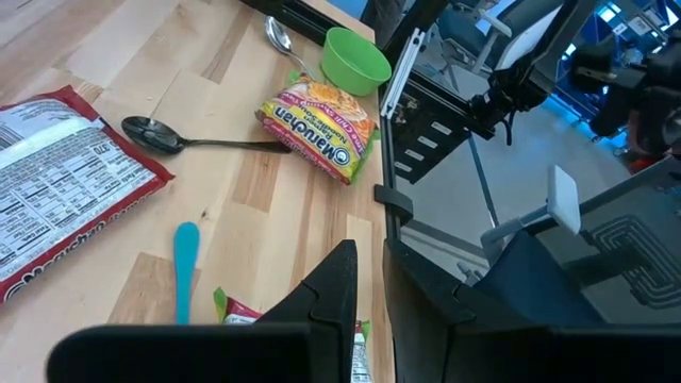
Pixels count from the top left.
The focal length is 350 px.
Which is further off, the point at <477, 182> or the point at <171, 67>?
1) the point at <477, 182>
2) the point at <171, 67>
1
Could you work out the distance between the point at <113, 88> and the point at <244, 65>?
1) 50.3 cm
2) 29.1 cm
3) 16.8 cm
3
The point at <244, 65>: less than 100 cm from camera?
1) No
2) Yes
2
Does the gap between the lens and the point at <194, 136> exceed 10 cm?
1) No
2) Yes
2
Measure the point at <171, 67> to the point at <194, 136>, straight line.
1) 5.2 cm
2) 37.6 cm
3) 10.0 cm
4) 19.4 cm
3
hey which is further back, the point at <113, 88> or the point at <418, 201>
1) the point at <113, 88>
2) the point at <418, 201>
2
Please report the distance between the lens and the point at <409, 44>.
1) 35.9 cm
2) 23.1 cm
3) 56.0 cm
3
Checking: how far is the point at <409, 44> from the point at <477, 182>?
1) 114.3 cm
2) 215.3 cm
2
